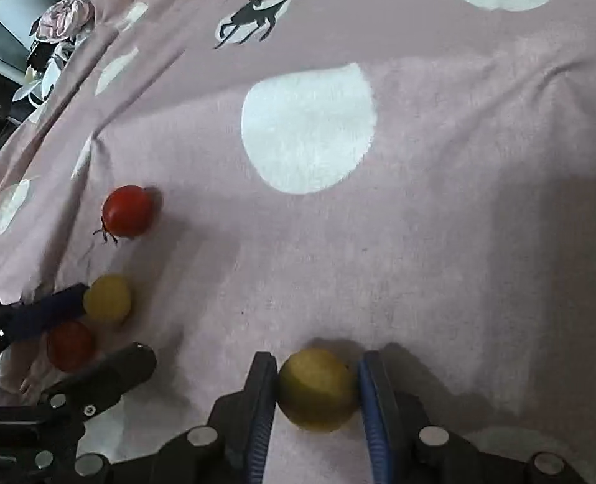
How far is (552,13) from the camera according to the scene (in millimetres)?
163

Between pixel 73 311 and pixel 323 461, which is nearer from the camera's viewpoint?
pixel 323 461

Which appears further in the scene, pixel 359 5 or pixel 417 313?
pixel 359 5

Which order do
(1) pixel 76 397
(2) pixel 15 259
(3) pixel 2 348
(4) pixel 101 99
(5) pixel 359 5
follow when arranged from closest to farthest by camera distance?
(1) pixel 76 397 → (3) pixel 2 348 → (5) pixel 359 5 → (2) pixel 15 259 → (4) pixel 101 99

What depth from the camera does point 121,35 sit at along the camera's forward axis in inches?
16.90

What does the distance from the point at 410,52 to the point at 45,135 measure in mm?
423

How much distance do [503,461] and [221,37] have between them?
1.073 feet

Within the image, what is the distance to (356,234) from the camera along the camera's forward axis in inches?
5.94

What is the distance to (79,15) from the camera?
1.742 feet

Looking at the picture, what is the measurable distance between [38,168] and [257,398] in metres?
0.401

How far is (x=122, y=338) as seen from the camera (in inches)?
7.12

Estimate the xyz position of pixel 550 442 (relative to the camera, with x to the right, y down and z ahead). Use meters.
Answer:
(0.073, 0.057, 0.082)

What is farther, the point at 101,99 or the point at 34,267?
the point at 101,99

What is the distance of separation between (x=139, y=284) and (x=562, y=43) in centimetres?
22.9

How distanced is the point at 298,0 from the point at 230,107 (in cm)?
15.7

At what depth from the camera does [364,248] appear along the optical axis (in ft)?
0.479

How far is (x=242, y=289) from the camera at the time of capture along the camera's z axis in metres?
0.163

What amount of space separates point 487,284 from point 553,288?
2.2 cm

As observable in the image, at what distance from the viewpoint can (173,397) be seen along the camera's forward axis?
15.2cm

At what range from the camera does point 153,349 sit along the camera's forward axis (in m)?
0.169

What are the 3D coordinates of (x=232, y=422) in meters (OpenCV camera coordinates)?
(-0.016, 0.042, 0.081)

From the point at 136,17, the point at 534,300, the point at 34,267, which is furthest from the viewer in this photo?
the point at 136,17

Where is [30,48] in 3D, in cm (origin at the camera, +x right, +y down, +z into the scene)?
(-55.6, -40.9, 57.1)
